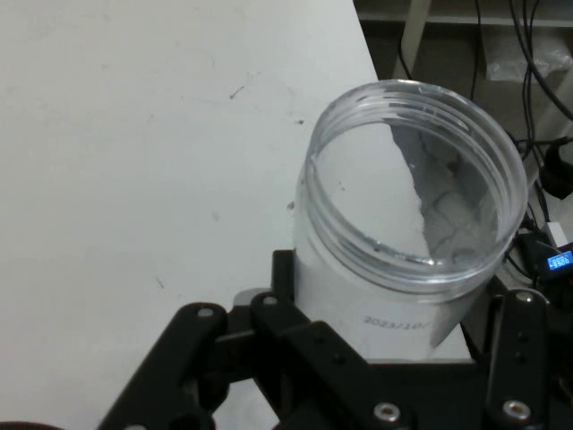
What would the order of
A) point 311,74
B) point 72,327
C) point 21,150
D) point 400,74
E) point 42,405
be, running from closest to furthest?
point 42,405, point 72,327, point 21,150, point 311,74, point 400,74

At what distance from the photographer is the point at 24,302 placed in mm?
369

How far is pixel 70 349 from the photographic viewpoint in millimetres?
351

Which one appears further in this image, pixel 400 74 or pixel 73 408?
pixel 400 74

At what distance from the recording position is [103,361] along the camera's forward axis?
1.143ft

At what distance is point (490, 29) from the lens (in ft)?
4.756

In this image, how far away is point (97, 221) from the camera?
0.412 meters

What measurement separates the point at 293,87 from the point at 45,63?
23.6 centimetres

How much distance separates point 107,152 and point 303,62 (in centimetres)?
21.6

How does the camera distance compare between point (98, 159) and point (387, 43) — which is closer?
point (98, 159)

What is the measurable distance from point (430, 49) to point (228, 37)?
1060mm

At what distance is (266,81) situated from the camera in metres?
0.526

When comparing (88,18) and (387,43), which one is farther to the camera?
(387,43)

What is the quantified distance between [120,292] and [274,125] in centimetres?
20.4

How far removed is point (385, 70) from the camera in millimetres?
1423

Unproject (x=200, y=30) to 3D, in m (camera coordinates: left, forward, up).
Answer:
(0.091, 0.567, 0.191)

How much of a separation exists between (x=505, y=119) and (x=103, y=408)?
1.249 meters

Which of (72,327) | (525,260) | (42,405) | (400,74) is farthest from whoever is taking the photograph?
(400,74)

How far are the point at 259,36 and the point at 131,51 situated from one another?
13.1cm

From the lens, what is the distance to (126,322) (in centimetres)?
36.5

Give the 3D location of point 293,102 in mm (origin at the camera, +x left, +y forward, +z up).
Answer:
(-6, 511, 106)

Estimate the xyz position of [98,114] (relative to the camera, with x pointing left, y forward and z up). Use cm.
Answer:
(16.7, 48.2, 8.9)

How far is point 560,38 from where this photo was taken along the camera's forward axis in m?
1.397
